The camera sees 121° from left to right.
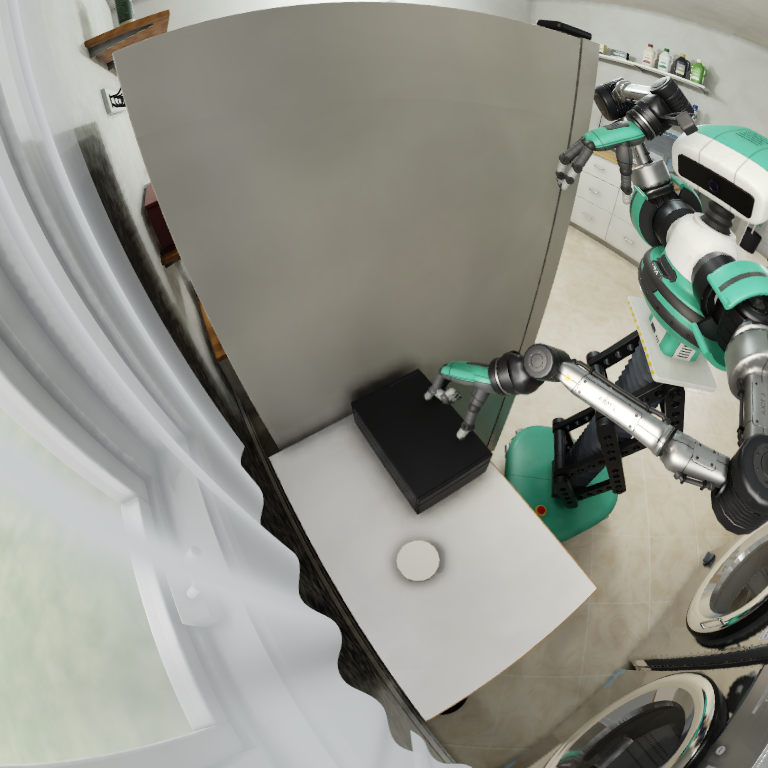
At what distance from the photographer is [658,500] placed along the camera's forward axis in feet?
4.720

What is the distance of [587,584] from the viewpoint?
51.2 centimetres

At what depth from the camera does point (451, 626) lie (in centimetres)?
49.9

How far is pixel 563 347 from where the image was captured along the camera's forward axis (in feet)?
6.967

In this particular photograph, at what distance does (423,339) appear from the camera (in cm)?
74.5

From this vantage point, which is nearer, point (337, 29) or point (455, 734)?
point (337, 29)

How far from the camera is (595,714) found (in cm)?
77.4

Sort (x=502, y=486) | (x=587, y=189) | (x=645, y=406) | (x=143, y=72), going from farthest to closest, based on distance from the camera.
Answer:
(x=587, y=189), (x=502, y=486), (x=645, y=406), (x=143, y=72)

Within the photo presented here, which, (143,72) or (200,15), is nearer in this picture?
(143,72)

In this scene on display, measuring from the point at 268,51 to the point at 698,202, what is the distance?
2.952ft

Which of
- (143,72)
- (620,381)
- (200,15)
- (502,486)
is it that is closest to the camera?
(143,72)

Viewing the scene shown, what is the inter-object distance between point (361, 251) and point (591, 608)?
5.342 ft

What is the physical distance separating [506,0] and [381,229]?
4.238 meters

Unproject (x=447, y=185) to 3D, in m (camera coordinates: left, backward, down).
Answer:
(-0.099, -0.507, -0.310)

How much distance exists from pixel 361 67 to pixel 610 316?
2.611 metres

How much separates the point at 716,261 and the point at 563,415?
1503 millimetres

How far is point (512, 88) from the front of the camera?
0.420m

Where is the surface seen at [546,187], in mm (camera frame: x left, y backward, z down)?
(-332, -620, -402)

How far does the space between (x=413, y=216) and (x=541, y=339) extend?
75.43 inches

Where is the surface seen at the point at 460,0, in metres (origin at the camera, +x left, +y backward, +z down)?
(-0.717, -1.994, -3.592)

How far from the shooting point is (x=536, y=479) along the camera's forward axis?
1.336m

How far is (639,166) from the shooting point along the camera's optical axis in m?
0.605

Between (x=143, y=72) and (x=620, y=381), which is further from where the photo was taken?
(x=620, y=381)
